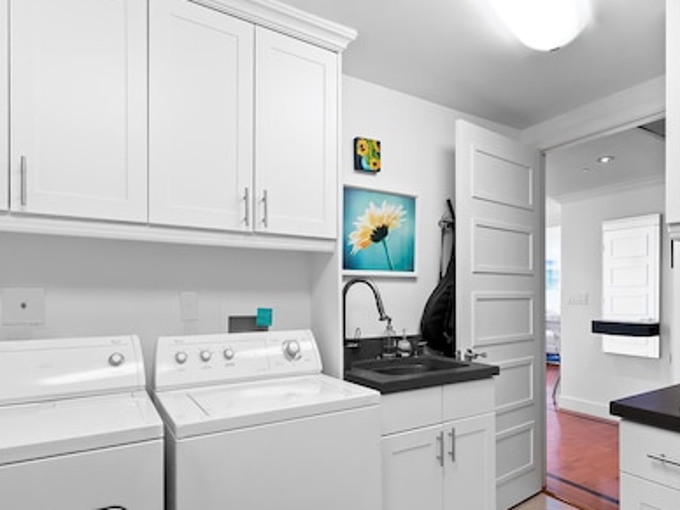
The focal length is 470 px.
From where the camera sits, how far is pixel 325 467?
1511 mm

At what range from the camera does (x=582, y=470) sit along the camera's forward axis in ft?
10.6

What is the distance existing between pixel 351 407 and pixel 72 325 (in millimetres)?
1061

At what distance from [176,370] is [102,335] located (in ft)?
1.00

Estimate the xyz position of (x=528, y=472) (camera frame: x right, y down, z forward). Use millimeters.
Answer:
(1238, 1422, 2833)

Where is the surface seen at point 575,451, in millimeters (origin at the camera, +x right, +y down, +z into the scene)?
(2015, 1673, 3655)

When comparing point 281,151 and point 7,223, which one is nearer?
point 7,223

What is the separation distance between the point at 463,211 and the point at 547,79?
2.76ft

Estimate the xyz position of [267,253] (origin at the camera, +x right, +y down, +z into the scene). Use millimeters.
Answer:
(-316, 0, 2203)

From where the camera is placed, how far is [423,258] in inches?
109

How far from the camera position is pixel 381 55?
2367mm

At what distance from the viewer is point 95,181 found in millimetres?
1628

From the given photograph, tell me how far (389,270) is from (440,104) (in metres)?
1.12

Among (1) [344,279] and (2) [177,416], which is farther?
(1) [344,279]

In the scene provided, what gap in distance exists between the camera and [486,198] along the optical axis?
2.73m

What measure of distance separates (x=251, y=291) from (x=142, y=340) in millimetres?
475

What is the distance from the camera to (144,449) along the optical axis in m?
1.27

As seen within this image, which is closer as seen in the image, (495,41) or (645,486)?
(645,486)

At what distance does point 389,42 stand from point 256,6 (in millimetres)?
661

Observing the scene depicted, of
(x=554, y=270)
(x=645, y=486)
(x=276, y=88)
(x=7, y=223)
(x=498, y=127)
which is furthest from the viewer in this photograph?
(x=554, y=270)

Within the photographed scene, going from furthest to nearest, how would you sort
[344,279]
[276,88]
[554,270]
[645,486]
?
1. [554,270]
2. [344,279]
3. [276,88]
4. [645,486]

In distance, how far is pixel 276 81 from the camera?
1.94m

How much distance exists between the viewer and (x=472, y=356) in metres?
2.48
